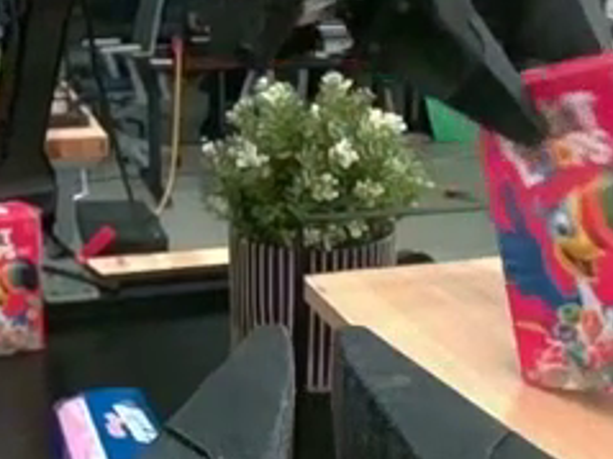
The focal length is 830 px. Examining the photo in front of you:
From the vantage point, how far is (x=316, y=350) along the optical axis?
0.630m

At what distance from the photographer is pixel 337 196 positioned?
0.582m

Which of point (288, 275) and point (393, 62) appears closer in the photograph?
point (393, 62)

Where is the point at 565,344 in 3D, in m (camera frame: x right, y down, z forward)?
(0.098, 0.044, 0.327)

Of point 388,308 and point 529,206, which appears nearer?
point 529,206

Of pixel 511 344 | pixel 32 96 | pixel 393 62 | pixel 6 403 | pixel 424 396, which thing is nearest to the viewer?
pixel 424 396

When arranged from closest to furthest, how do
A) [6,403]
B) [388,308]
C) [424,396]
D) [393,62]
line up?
[424,396]
[393,62]
[388,308]
[6,403]

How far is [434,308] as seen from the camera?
0.419 metres

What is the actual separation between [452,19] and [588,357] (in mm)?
135

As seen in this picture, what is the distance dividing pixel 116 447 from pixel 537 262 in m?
0.176

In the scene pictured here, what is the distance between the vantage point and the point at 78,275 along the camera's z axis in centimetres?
80.6

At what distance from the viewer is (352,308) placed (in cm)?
41.7

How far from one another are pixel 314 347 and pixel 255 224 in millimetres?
103

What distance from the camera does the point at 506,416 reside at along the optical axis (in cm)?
31.6

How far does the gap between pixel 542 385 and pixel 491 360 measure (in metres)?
0.029

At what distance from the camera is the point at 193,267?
2.810 feet

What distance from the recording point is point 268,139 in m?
0.591

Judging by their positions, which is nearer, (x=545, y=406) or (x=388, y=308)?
(x=545, y=406)

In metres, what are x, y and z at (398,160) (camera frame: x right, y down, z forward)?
(0.065, -0.049, 0.604)

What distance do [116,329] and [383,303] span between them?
0.391 m

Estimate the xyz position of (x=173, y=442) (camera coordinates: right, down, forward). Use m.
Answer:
(-0.012, 0.019, 0.073)

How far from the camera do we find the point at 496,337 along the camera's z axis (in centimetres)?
38.6

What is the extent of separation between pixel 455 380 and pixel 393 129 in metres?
0.308
